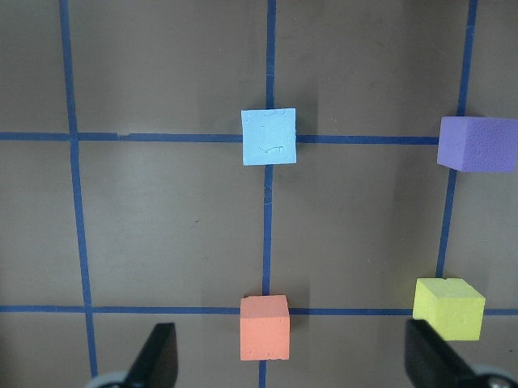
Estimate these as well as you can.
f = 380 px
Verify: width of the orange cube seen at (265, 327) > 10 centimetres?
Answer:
no
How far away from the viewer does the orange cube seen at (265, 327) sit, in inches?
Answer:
18.4 inches
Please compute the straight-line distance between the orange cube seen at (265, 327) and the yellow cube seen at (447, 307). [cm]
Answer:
22.6 centimetres
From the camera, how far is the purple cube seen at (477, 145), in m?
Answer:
0.415 metres
